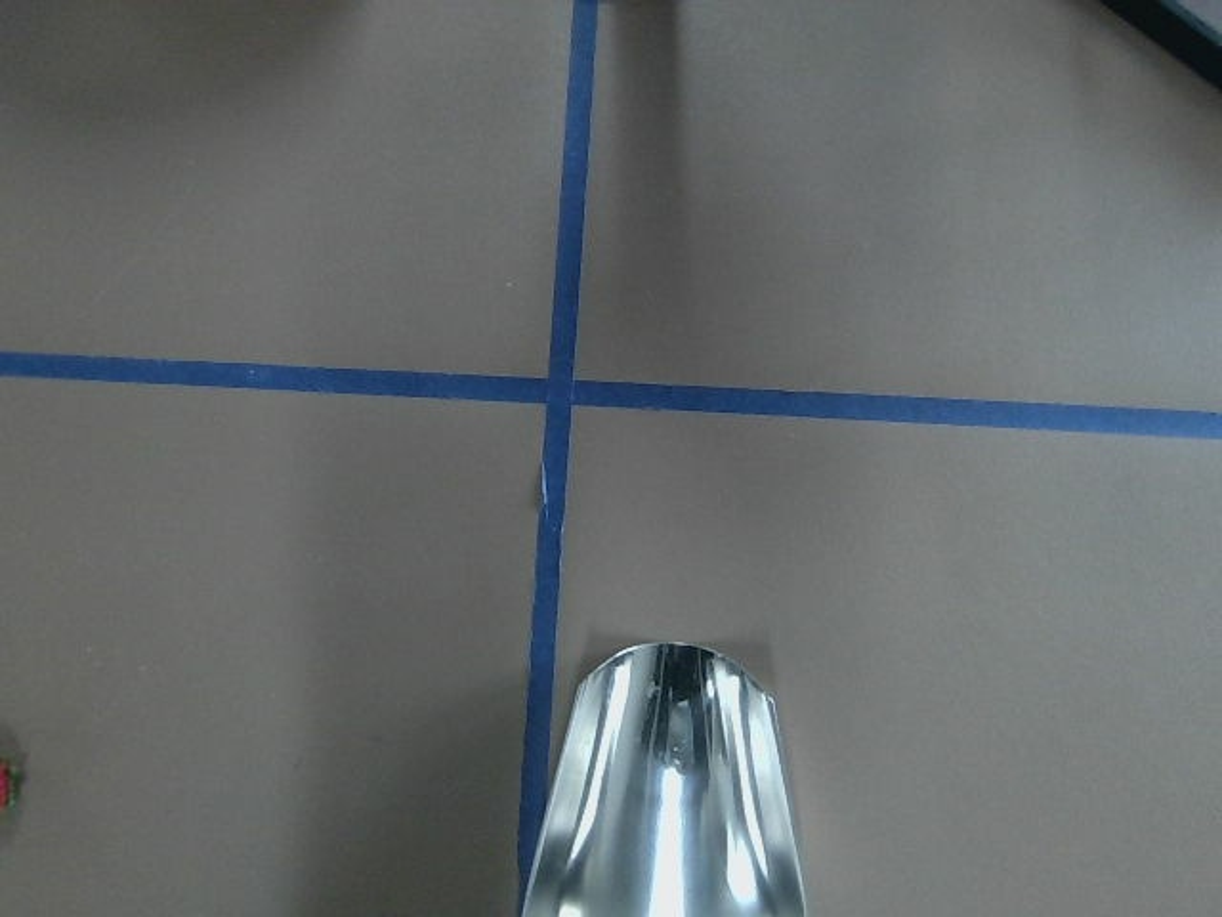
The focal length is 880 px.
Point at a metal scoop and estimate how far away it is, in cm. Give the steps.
Location: (669, 822)
Edge pixels: (556, 780), (783, 780)
Apparent size = 783 - 556 = 227 px
Real size ≈ 8.1 cm
Distance from the camera = focal length · real size / apparent size = 880 · 8.1 / 227 = 31.4 cm
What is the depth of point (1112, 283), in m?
0.332
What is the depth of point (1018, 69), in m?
0.338
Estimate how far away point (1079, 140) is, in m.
0.336
